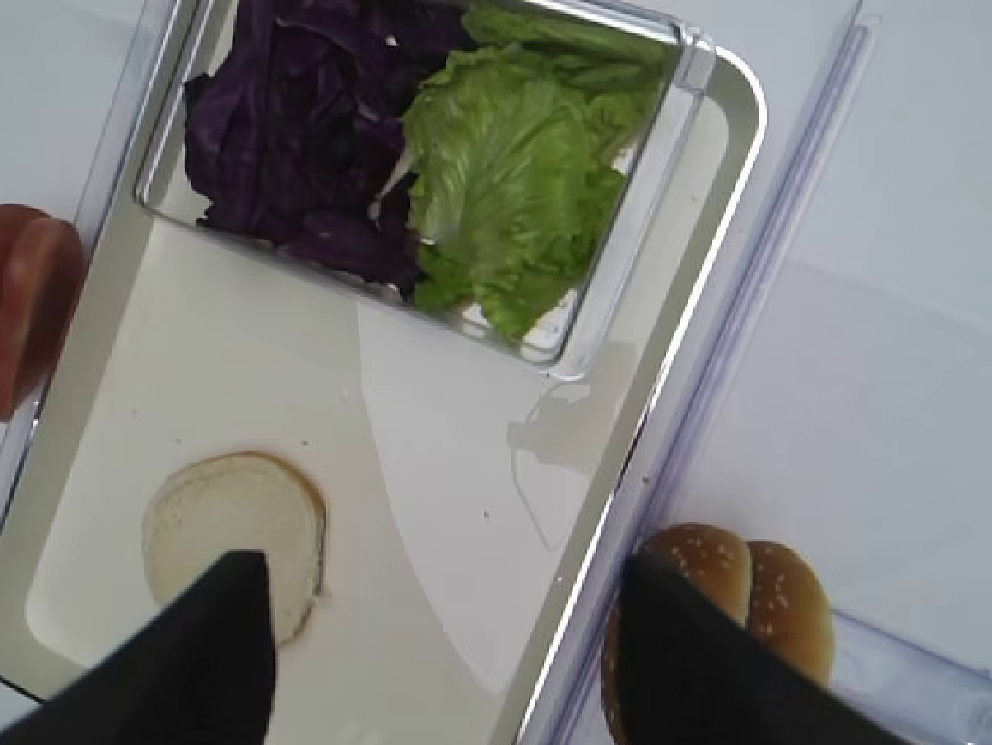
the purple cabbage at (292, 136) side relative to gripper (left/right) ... left
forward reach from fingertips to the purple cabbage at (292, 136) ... 0.265 meters
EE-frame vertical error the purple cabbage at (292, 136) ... 0.042 meters up
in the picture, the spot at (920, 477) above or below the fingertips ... above
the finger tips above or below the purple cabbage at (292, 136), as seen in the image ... below
